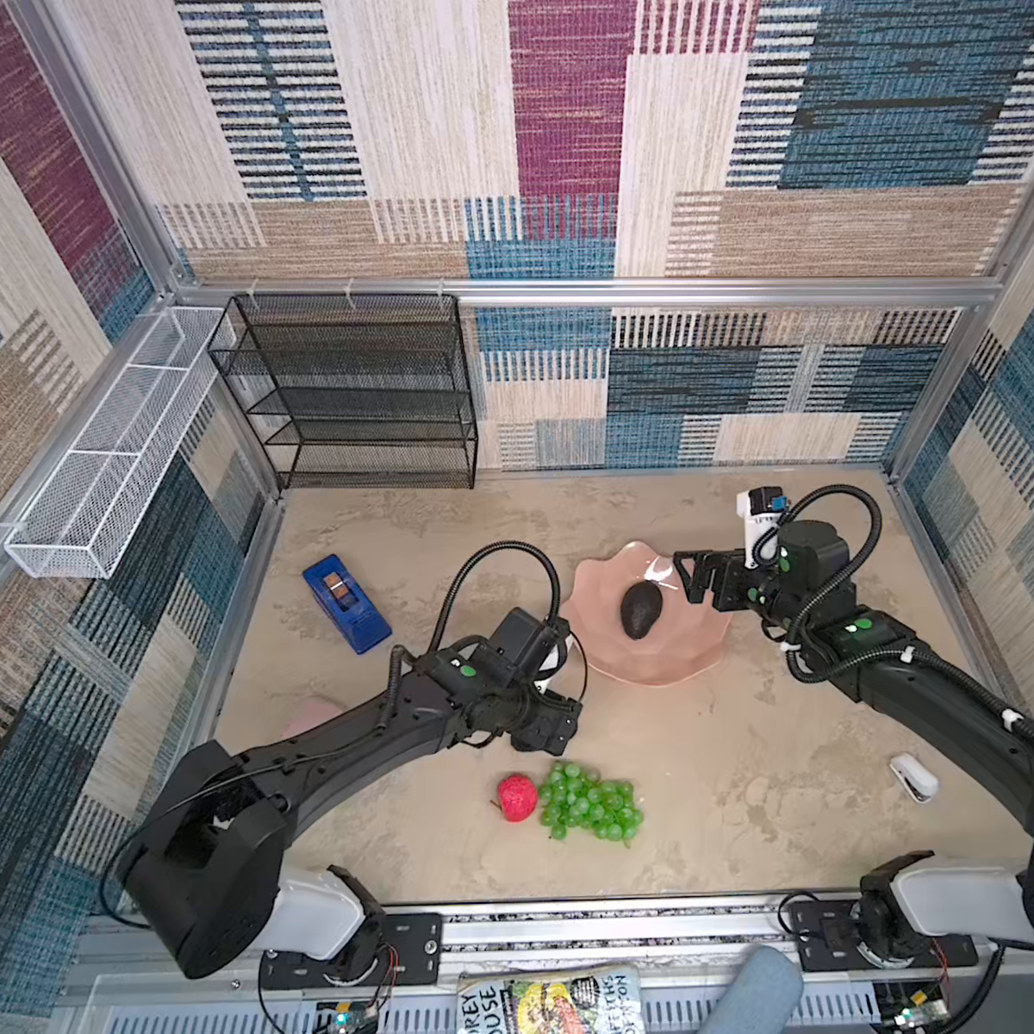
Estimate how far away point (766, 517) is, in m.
0.74
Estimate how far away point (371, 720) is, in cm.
52.6
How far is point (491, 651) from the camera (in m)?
0.67
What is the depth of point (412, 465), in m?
1.25
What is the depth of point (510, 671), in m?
0.65
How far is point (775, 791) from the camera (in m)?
0.86
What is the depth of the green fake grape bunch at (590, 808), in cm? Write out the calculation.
Real span ≈ 13.1 cm
Endpoints: (539, 796), (641, 821)
Span in pixels = √((641 − 539)² + (821 − 796)²) = 105 px
Focal length ≈ 650 px
Depth = focal length × real span / span in pixels = 650 × 13.1 / 105 = 81.1 cm
